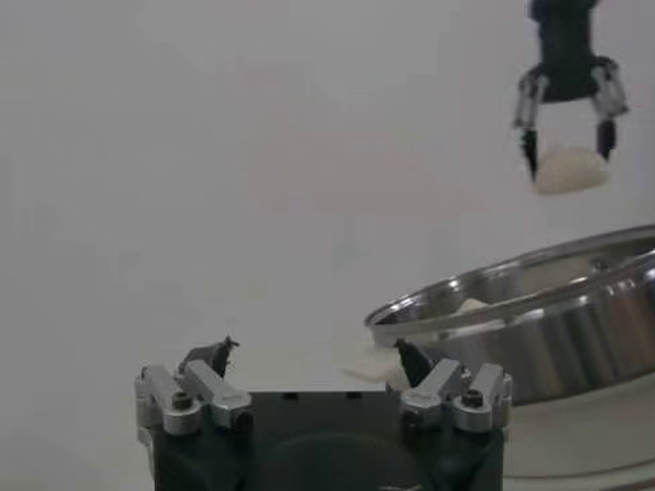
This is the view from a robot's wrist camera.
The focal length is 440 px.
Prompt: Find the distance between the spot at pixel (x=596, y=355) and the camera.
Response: About 300 millimeters.

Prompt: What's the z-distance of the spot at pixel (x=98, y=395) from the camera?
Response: About 643 millimeters.

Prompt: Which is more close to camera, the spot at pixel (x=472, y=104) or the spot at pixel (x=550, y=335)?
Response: The spot at pixel (x=550, y=335).

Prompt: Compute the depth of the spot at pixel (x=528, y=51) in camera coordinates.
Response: About 872 millimeters.

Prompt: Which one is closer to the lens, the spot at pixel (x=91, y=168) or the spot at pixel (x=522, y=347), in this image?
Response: The spot at pixel (x=522, y=347).

